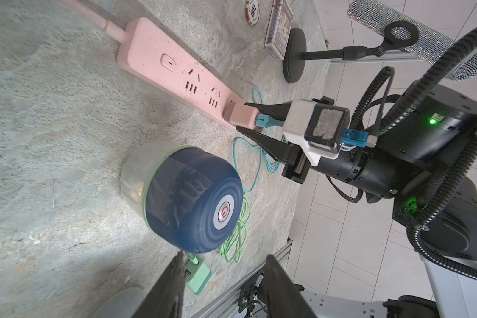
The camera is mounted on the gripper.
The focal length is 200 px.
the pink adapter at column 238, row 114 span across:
3.1 centimetres
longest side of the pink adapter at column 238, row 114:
4.6 centimetres
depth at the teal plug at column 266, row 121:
27.5 centimetres
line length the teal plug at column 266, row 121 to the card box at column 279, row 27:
21.1 centimetres
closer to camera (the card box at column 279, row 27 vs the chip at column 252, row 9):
the chip
